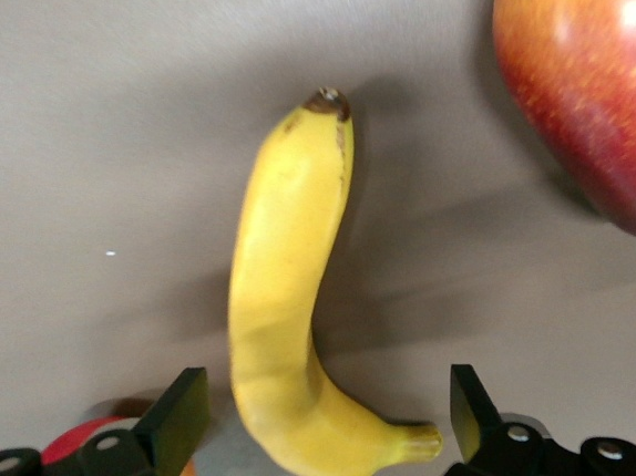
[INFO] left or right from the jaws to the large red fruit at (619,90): right
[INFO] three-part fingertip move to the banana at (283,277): 2 cm left / 4 cm up / 1 cm back
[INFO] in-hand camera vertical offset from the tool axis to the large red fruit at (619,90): 10 cm up
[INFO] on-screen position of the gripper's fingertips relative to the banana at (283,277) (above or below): below
